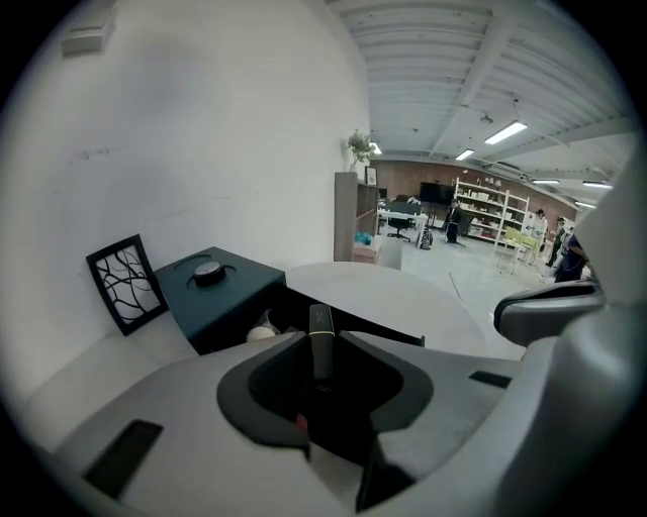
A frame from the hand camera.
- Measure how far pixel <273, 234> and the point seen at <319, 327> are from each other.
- They're about 43.5 centimetres apart.
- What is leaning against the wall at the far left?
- A black frame with a branch-like pattern
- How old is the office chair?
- Can't tell from the photo
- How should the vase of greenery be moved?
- Keep it upright and grip it gently
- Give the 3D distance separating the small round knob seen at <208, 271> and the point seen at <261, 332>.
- They're about 12.0 centimetres apart.
